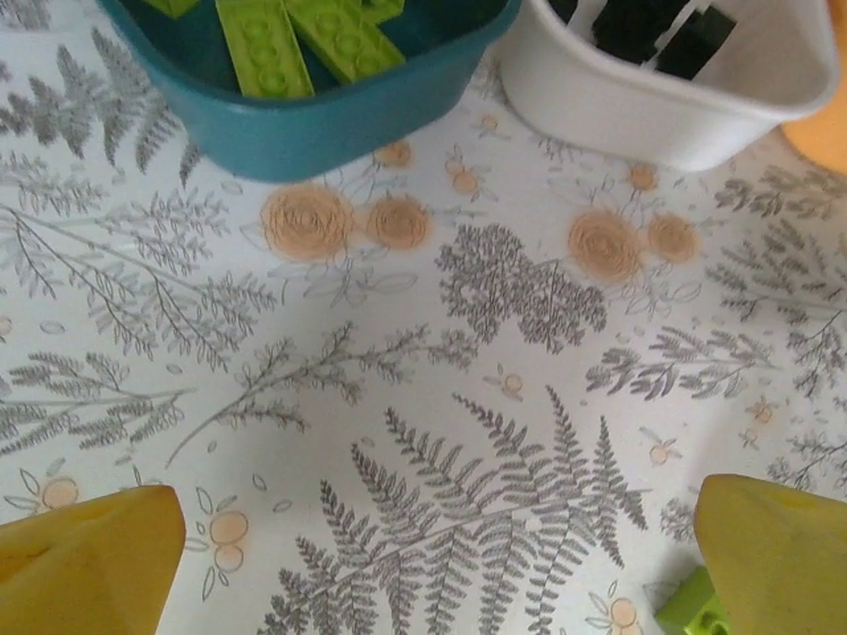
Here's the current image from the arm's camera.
In this image, would the white container at pixel [774, 73] be right or left of the lime-green lego at pixel [269, 65]? Answer: right
As seen in this image, should the gripper go down or up to line up with the green brick at pixel [348, 42]? Answer: up
With the green brick at pixel [348, 42] as the reference, is the white container at pixel [774, 73] to its left or right in the image? Answer: right
Is the tool center point of the end effector to the left of the teal container at pixel [262, 139]? Answer: No
Relative to where the white container at pixel [774, 73] is, is the teal container at pixel [262, 139] closer to the lens or farther from it? Answer: closer
